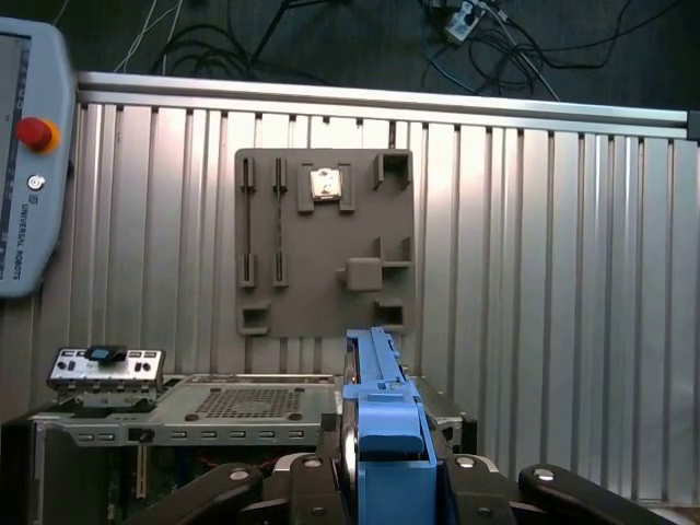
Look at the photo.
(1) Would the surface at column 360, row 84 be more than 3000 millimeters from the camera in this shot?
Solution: Nope
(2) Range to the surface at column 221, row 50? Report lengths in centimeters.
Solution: 134.7 centimeters
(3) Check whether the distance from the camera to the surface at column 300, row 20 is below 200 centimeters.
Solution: Yep
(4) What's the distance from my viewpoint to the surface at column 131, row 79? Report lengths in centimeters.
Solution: 49.8 centimeters
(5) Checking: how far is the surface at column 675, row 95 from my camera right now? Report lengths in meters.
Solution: 1.454 meters
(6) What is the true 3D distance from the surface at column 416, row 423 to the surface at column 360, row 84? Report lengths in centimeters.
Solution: 140.3 centimeters
